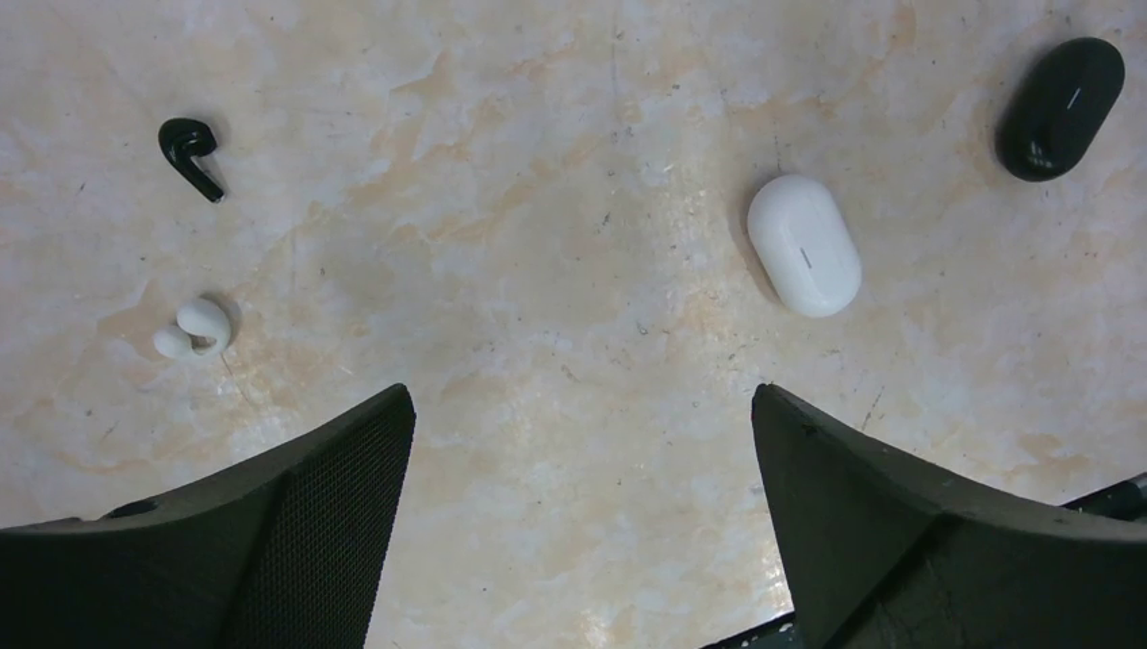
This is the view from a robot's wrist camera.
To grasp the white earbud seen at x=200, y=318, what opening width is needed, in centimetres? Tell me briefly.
About 2.7 centimetres across.
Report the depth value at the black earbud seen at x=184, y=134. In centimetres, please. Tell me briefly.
21.4 centimetres, roughly.
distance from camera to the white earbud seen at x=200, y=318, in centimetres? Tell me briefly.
The camera is 22.8 centimetres from the white earbud seen at x=200, y=318.
